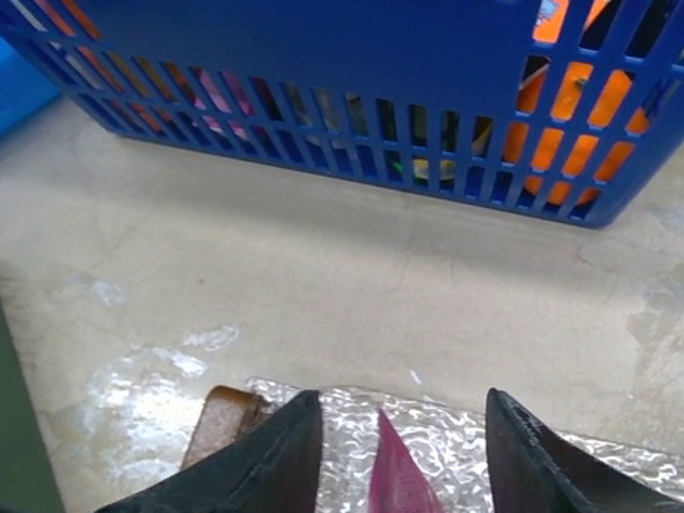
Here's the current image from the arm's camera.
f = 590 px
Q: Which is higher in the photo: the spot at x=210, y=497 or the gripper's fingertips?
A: the gripper's fingertips
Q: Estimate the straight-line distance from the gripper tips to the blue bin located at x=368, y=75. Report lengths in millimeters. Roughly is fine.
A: 165 mm
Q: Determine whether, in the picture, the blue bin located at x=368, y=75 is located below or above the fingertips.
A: above
